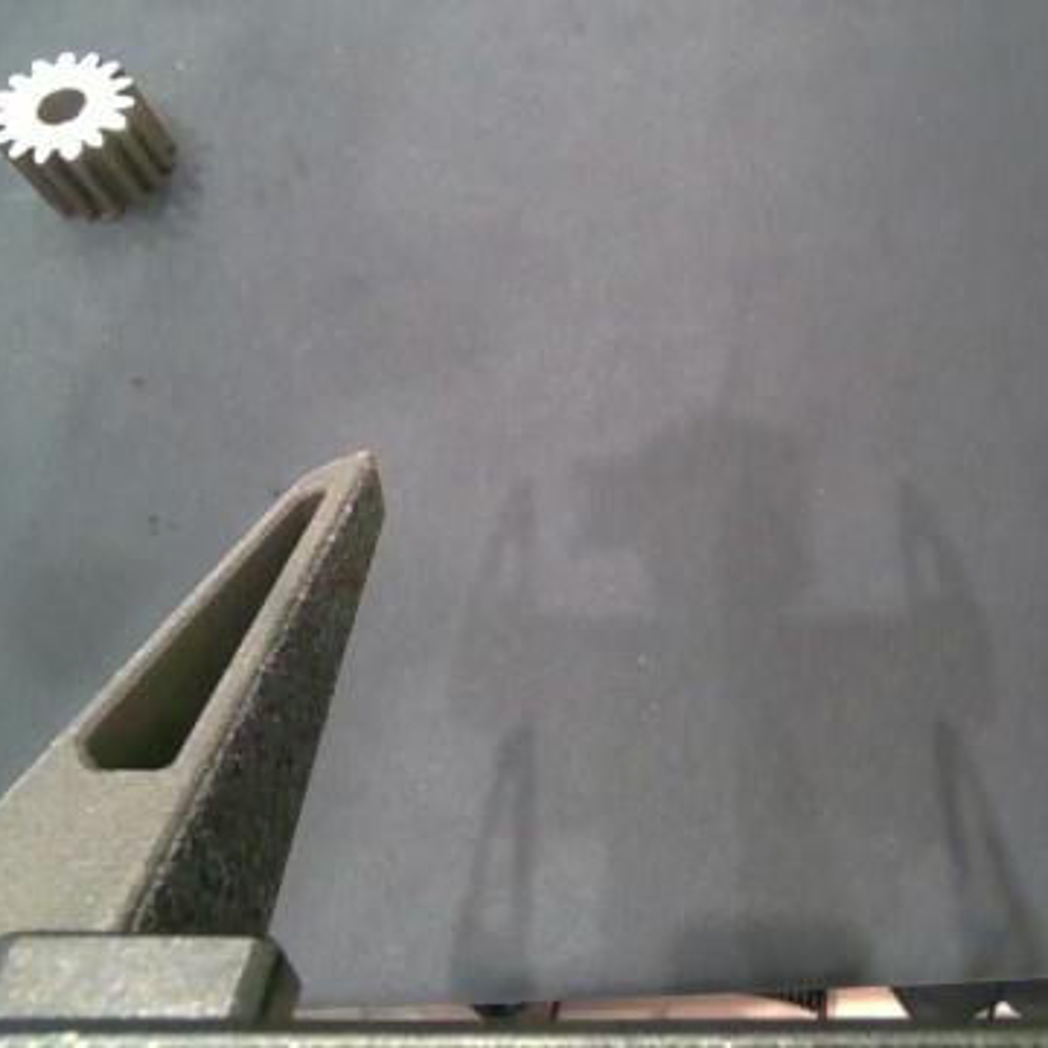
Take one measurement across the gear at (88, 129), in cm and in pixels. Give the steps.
Real size ≈ 4.2 cm
Opposite edges: (29, 182), (136, 87)
Size in the image = √((136 − 29)² + (182 − 87)²) = 143 px
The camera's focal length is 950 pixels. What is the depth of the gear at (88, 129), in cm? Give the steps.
Depth = focal length × real size ÷ size in the image = 950 × 4.2 ÷ 143 = 27.9 cm
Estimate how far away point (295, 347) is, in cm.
27.1
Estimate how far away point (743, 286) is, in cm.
27.4
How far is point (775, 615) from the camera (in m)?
0.237
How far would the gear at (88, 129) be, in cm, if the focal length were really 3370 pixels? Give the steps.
Depth = focal length × real size ÷ size in the image = 3370 × 4.2 ÷ 143 = 99.0 cm
